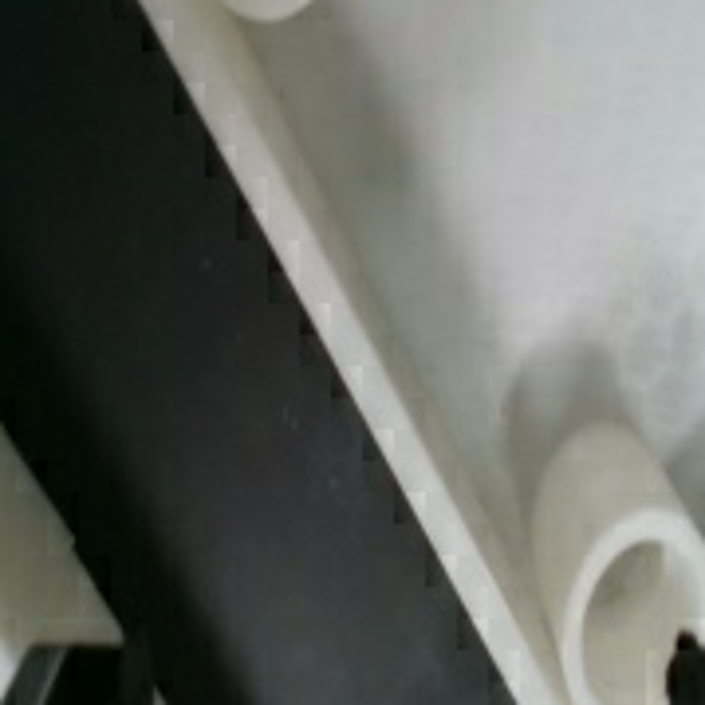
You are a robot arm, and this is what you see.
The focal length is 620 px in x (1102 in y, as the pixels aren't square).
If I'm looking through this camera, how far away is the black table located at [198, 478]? Close to 15.3 centimeters.
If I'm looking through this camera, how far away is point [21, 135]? Close to 13.7 centimeters.
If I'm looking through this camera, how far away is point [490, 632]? Close to 12.7 centimeters.
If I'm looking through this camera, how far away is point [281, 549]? Close to 15.7 centimeters.
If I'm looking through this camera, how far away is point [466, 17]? Close to 13.0 centimeters.
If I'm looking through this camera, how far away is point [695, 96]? Close to 13.3 centimeters.
